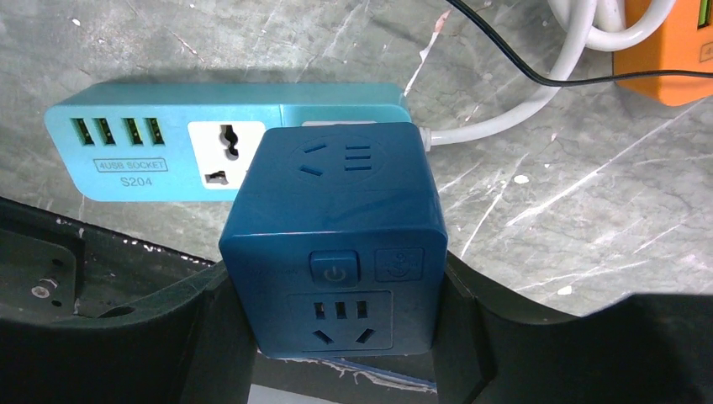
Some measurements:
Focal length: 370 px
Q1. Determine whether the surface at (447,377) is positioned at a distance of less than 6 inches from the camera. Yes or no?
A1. Yes.

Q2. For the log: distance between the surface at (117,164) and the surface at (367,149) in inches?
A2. 5 inches.

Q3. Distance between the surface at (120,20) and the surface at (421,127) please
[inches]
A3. 6 inches.

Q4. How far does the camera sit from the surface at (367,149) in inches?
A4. 5 inches.

